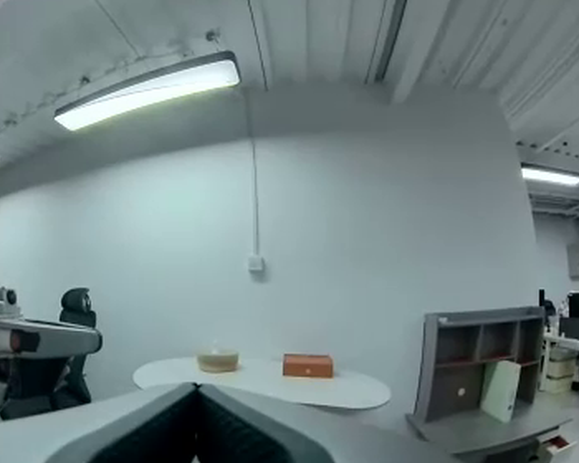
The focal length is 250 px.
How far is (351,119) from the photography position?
5.677 ft

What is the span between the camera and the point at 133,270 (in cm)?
149.7

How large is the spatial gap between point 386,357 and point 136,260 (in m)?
1.753

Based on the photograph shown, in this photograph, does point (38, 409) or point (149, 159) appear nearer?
point (38, 409)

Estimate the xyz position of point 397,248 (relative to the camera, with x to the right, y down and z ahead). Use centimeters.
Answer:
(65.5, 9.3, 155.0)

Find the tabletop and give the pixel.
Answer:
(353, 389)

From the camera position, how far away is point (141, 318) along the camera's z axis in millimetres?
1427

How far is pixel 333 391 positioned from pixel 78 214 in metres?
2.214

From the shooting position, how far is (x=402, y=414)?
1332 millimetres

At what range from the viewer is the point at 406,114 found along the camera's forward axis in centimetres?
174.8

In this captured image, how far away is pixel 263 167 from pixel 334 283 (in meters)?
0.853

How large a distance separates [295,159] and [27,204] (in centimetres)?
261.4

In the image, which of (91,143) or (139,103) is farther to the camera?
(91,143)

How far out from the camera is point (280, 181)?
163.3cm

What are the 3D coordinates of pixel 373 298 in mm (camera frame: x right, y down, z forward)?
(501, 378, 1485)

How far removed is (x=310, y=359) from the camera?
1230 mm

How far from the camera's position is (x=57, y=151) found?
5.689ft
